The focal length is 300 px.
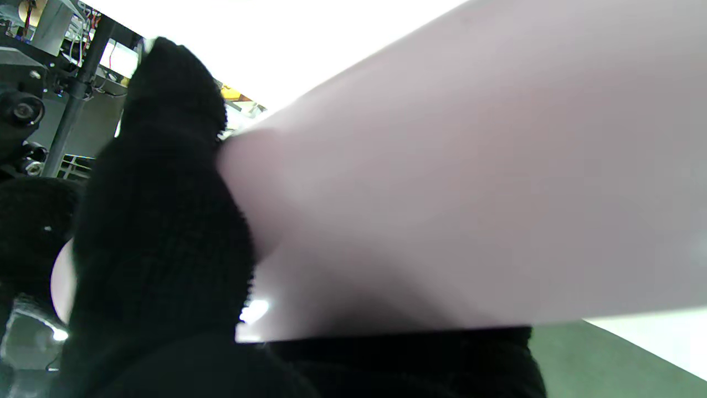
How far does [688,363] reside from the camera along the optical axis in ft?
1.231

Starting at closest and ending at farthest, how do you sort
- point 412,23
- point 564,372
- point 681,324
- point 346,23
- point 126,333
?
point 126,333
point 412,23
point 346,23
point 681,324
point 564,372

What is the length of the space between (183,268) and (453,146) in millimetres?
54

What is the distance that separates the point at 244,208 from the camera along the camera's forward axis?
69 mm

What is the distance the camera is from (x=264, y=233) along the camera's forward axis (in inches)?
2.69

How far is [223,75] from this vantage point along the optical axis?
74.7 cm

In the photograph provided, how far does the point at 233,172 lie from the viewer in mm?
70

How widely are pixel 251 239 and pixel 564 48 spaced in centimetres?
6.9

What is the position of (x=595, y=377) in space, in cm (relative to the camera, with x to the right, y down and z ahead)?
(35.2, 25.9, 43.1)

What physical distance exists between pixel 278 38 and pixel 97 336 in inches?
16.13

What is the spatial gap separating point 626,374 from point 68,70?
1.383 m

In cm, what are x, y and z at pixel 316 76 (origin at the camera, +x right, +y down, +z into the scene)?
(-5.7, -18.4, 46.2)

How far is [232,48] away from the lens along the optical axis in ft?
1.671

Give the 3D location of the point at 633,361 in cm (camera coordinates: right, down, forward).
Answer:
(38.9, 22.6, 41.2)

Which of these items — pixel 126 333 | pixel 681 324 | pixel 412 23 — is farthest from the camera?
pixel 681 324

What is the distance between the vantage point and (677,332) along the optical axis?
0.389 metres

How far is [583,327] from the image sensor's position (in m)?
0.456

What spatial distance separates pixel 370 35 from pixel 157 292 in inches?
11.64

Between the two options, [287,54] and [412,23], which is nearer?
[412,23]

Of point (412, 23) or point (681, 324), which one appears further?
point (681, 324)

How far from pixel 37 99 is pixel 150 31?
2.077ft

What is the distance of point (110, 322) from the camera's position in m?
0.048

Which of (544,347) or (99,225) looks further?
(544,347)
